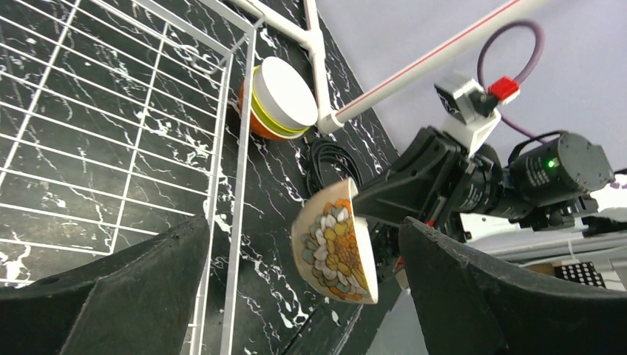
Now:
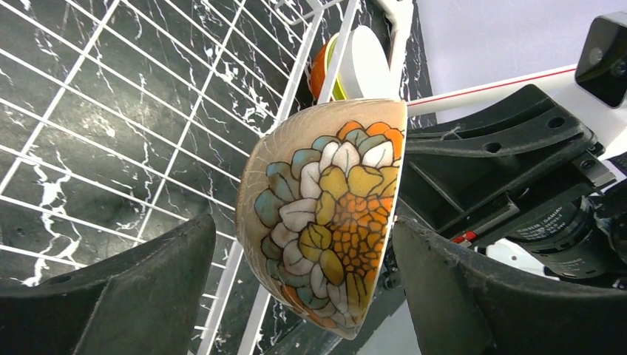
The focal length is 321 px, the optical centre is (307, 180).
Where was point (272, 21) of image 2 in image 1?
[193, 76]
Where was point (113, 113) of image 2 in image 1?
[60, 186]
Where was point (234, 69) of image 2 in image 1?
[167, 124]
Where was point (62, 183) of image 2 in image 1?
[23, 259]
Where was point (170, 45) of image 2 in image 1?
[101, 117]
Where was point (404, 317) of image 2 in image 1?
[405, 309]
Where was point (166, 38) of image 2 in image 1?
[96, 112]
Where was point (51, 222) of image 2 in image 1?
hidden
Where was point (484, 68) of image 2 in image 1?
[403, 64]
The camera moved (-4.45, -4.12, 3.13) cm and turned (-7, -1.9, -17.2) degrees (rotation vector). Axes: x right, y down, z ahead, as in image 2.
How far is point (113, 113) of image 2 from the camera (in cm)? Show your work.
Same point in image 1: (60, 186)
Lens distortion: small
Without the rotation = (60, 186) rotated by (7, 1.9, 17.2) degrees = (87, 76)
Disparity in y = 76 - 113 = -37 px
Pixels from centre = 76 - 180 = -104 px
Depth = (focal length × move down - pixels from centre × move ahead) / disparity = (321 × (-4.12) - (-104) × 3.13) / (-37) = (-1322.52 - (-325.52)) / (-37) = -997 / (-37) = 26.9 cm
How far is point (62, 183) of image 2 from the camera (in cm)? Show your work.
Same point in image 1: (23, 259)
Lens distortion: small
Without the rotation = (23, 259) rotated by (7, 1.9, 17.2) degrees = (39, 135)
Disparity in y = 135 - 183 = -48 px
Pixels from centre = 135 - 180 = -45 px
Depth = (focal length × move down - pixels from centre × move ahead) / disparity = (321 × (-4.12) - (-45) × 3.13) / (-48) = (-1322.52 - (-140.85)) / (-48) = -1181.67 / (-48) = 24.6 cm
